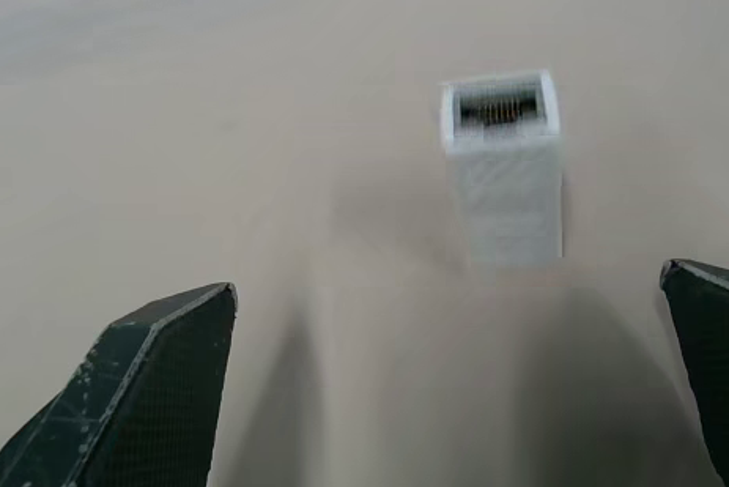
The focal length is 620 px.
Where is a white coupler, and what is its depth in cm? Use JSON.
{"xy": [501, 166], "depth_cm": 10.5}
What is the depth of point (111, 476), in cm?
6.1
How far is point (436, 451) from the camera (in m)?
0.10
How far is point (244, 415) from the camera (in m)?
0.11
